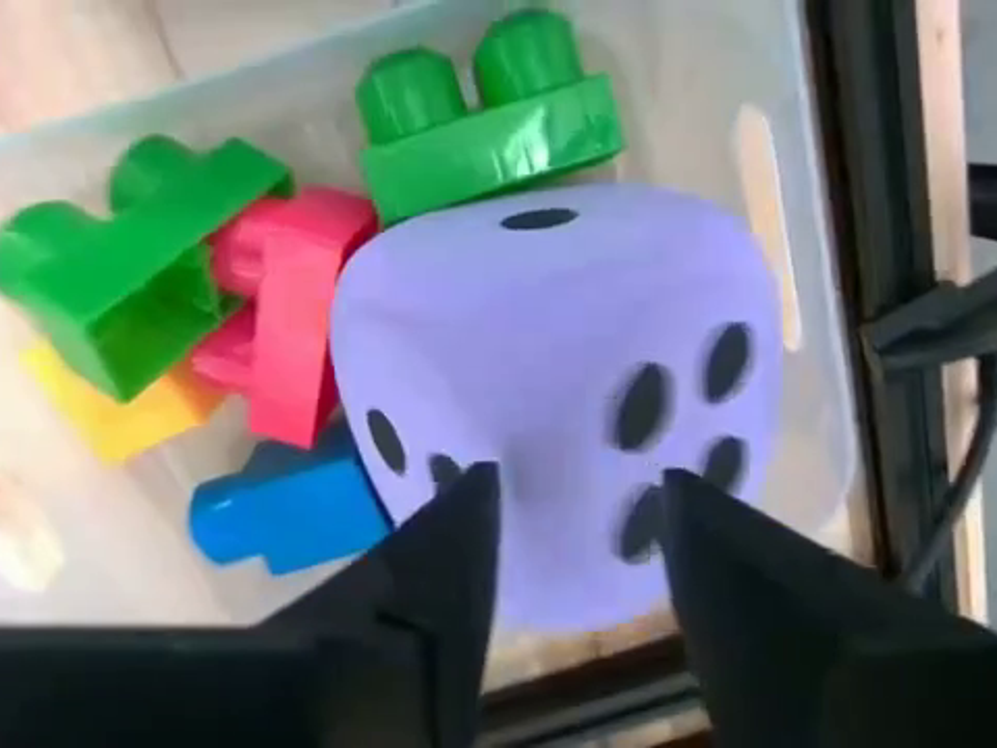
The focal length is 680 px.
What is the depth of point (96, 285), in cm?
13.8
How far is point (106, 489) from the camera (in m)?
0.222
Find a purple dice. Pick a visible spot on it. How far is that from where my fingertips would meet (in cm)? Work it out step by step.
Where the fingertips would meet: pixel (583, 491), depth ~ 10.9 cm
Purple dice: pixel (549, 395), depth ~ 11.2 cm
Ahead = object depth - fingertip depth = 11.2 - 10.9 = 0.3 cm
Right of the fingertips ~ -0.5 cm
Down from the fingertips ~ -1.5 cm
Total distance = sqrt(ahead**2 + right**2 + down**2) = sqrt(0.3**2 + (-0.5)**2 + (-1.5)**2) = 1.6 cm
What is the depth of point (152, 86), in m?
0.184
